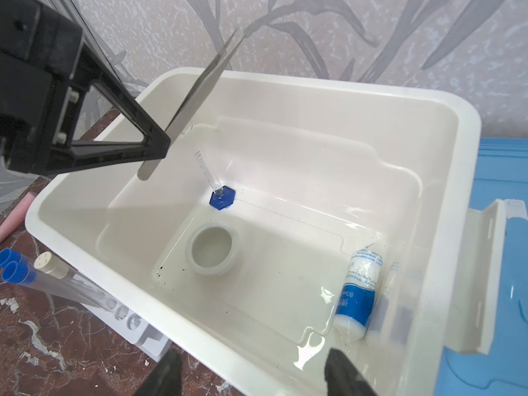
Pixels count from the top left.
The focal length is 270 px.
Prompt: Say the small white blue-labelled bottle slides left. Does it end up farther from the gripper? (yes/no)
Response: no

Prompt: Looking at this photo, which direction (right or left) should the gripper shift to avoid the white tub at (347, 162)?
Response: left

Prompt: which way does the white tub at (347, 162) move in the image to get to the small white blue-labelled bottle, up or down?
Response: down

